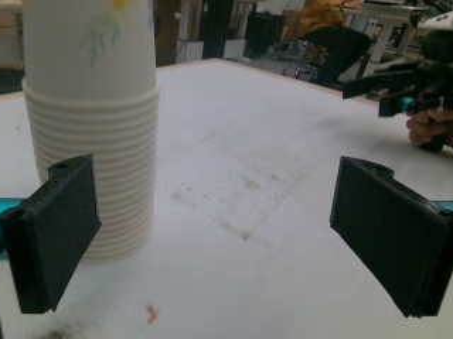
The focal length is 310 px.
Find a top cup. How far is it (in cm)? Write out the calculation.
Pixel: (89, 50)
Opposite edges: (24, 50), (153, 50)
Apparent span = 153 − 24 = 129 px
Real span ≈ 6.0 cm
Depth = focal length × real span / apparent span = 310 × 6.0 / 129 = 14.4 cm
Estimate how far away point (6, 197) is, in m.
0.237
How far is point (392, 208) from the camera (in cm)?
7.7
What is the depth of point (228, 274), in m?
0.198
